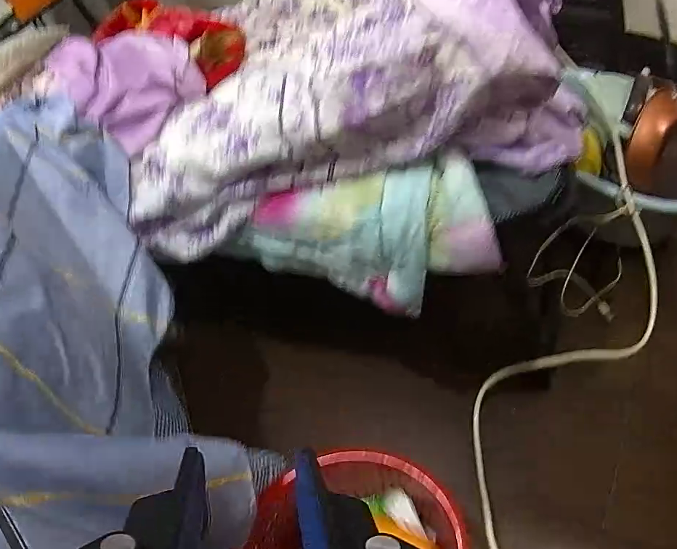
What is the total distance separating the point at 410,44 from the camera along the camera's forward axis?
1.015 feet

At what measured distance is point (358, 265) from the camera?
0.428 metres

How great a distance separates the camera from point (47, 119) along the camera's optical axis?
1.497 feet

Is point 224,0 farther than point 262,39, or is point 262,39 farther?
point 224,0

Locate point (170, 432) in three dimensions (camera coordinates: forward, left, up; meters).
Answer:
(0.429, 0.176, -0.167)

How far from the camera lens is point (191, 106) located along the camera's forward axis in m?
0.522

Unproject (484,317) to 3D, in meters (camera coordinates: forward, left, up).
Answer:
(0.638, -0.217, -0.056)

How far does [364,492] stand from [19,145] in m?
0.542

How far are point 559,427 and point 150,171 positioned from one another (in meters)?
0.600

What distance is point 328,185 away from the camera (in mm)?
407

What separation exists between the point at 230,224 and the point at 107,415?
0.228 meters

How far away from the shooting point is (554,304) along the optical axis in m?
0.616

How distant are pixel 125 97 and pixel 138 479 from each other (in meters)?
0.492

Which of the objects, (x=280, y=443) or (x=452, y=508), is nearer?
(x=452, y=508)

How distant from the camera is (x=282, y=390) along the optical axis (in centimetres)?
64.6

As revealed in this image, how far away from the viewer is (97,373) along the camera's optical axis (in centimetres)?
35.0

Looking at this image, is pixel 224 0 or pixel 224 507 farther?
pixel 224 0
